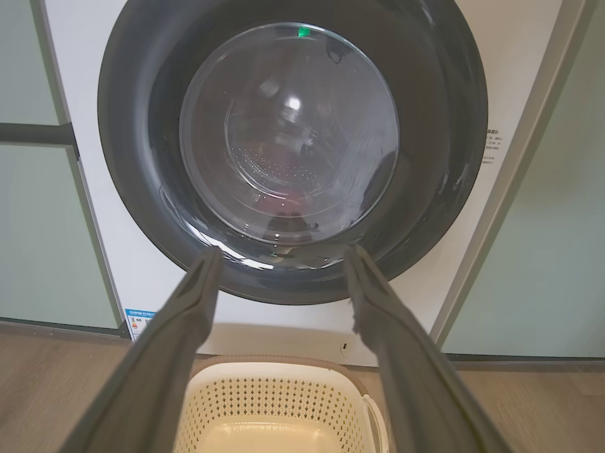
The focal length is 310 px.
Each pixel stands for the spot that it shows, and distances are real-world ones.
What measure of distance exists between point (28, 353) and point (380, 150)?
2.891ft

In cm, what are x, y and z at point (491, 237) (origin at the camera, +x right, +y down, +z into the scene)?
(30.0, 1.7, 50.1)

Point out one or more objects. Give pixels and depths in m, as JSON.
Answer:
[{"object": "washing machine door", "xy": [294, 131], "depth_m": 0.429}, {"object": "clothes", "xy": [275, 202], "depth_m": 0.489}]

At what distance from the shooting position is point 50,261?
1.780 ft

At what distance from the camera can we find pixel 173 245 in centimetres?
47.7

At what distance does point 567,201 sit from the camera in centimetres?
46.6

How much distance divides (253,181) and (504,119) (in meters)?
0.348

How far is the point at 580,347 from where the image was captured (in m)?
0.660

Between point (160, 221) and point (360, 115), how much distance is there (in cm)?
32.6

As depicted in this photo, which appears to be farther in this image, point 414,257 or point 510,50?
point 414,257

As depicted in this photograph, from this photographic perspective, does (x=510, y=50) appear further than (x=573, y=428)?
No

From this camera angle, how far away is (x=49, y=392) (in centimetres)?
61.4

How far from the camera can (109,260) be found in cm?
53.4

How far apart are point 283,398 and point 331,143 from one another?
45.1 centimetres

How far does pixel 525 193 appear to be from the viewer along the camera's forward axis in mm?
457

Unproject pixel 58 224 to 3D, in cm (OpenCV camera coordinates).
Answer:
(-40.8, -0.2, 49.8)

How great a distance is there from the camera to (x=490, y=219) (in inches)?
19.06

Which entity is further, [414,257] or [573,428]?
[573,428]
